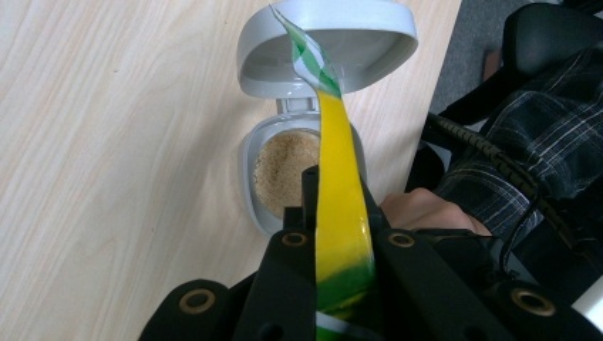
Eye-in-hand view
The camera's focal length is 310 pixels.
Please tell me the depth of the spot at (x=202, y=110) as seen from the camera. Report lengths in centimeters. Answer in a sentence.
Looking through the camera, the spot at (x=202, y=110) is about 26.3 cm away.

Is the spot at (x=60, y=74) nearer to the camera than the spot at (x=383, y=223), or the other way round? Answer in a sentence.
Of the spot at (x=383, y=223) and the spot at (x=60, y=74), the one in front from the camera's view is the spot at (x=383, y=223).

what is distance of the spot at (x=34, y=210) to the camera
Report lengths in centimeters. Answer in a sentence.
The estimated depth of the spot at (x=34, y=210) from the camera is 23.0 cm.

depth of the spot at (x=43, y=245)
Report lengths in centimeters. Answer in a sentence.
Seen from the camera, the spot at (x=43, y=245) lies at a depth of 23.1 cm.

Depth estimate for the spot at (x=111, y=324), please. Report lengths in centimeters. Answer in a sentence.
From the lens, the spot at (x=111, y=324) is about 24.1 cm away.

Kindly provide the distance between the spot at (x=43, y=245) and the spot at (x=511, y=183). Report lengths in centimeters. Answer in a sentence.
The actual distance between the spot at (x=43, y=245) and the spot at (x=511, y=183) is close to 36.7 cm.

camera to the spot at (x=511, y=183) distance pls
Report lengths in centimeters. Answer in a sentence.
The range from the camera to the spot at (x=511, y=183) is 24.7 cm.

